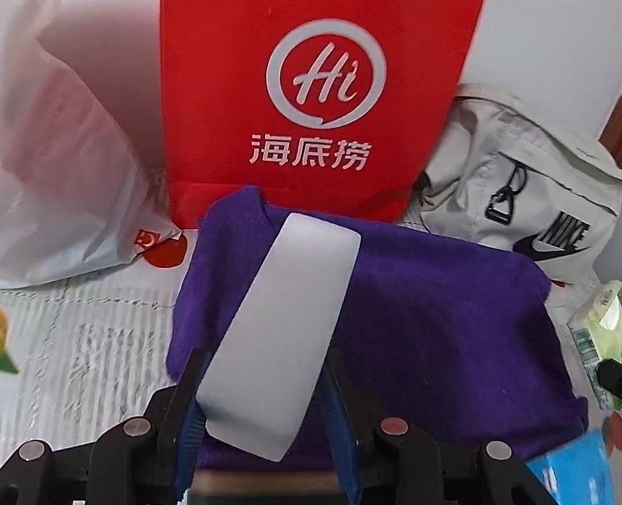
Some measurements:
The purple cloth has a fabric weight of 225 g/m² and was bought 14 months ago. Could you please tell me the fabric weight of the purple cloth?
225 g/m²
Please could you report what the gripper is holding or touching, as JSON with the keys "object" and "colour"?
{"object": "rectangular block", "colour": "white"}
How much distance separates the camera from the point at 365,145 (cm)?
about 27.8 centimetres
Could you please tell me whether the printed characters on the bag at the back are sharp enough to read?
Yes, they are readable
Camera distance of the white sponge at 282,336 (cm)?
about 10.1 centimetres
Are the camera and the red bag at 317,63 separated by more than 40 centimetres?
no
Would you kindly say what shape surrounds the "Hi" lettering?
A circular ring
How do the point at 110,357 and the point at 471,492 compare, which is closer to the camera?
the point at 471,492
